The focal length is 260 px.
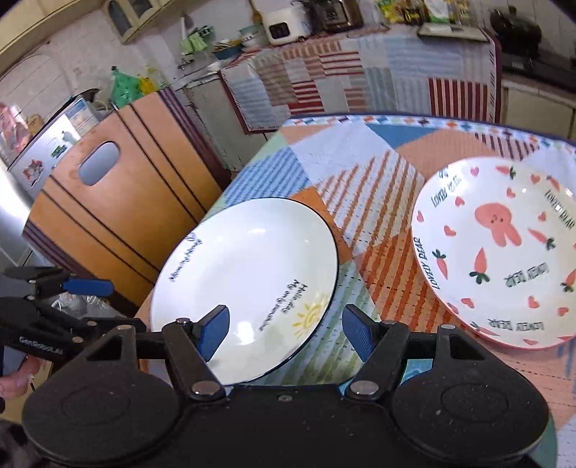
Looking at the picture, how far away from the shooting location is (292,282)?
244 millimetres

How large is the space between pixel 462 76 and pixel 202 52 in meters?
1.744

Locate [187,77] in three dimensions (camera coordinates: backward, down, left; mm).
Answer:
(-1669, -1341, 747)

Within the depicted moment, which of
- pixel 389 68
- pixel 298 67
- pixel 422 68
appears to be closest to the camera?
pixel 422 68

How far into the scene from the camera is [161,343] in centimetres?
8.3

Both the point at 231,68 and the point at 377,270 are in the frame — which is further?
the point at 231,68

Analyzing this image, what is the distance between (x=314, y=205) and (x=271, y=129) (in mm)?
1281

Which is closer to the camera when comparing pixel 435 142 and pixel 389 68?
pixel 435 142

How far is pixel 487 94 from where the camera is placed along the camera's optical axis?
0.659m

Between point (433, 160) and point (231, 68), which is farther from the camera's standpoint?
point (231, 68)

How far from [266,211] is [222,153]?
171.4 cm

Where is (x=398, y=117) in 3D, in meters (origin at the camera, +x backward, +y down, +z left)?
(-0.358, -0.209, -0.181)

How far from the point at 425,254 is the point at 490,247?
71 mm

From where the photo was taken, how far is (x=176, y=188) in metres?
0.509

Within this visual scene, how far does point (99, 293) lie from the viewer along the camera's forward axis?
0.776ft

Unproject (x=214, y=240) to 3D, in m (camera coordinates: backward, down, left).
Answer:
(-0.306, -0.012, 0.081)

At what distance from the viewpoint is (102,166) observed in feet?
1.326

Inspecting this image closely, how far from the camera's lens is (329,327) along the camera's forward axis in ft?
0.699

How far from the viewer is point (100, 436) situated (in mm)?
33

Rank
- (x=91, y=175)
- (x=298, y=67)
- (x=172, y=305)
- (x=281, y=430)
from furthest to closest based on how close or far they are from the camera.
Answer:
(x=298, y=67)
(x=91, y=175)
(x=172, y=305)
(x=281, y=430)

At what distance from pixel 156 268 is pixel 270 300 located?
37.0 centimetres

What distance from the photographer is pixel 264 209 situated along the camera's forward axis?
288 millimetres

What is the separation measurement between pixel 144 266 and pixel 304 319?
40.8 centimetres
